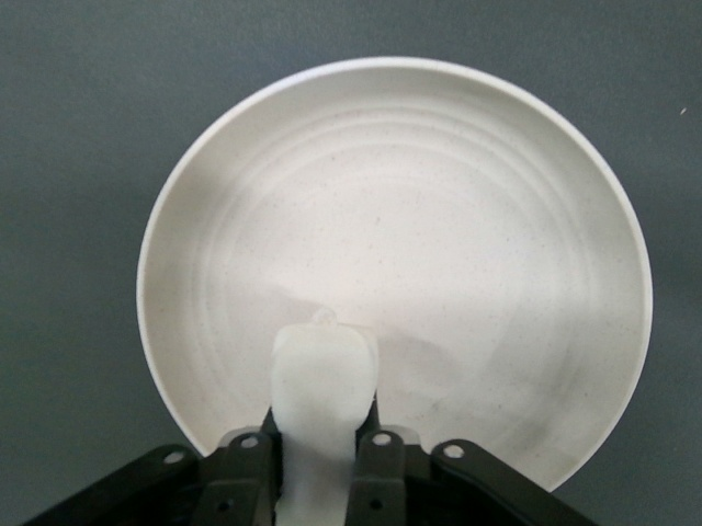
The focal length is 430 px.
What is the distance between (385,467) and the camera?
10.3 cm

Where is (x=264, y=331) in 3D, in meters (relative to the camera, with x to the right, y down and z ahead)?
(-0.040, 0.029, 0.191)

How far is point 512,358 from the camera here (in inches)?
7.30

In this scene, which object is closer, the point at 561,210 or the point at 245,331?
the point at 561,210

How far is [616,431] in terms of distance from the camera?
0.196 meters

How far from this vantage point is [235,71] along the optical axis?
17.2 cm

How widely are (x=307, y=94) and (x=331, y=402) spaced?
0.107 metres

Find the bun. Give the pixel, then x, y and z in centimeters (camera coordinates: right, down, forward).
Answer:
(321, 384), at (-1.0, 3.5, 12.8)

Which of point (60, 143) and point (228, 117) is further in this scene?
point (60, 143)

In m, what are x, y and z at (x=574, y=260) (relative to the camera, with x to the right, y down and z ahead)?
(0.087, -0.003, 0.167)

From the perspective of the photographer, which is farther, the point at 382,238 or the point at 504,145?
the point at 382,238

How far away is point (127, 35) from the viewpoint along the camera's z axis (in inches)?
6.74

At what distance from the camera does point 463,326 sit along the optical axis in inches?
7.34

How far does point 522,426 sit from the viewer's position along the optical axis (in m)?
0.184

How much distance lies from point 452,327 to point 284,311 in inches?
2.96

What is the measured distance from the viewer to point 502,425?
18.8 cm

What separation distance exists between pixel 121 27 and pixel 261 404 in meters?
0.172

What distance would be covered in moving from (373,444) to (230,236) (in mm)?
104
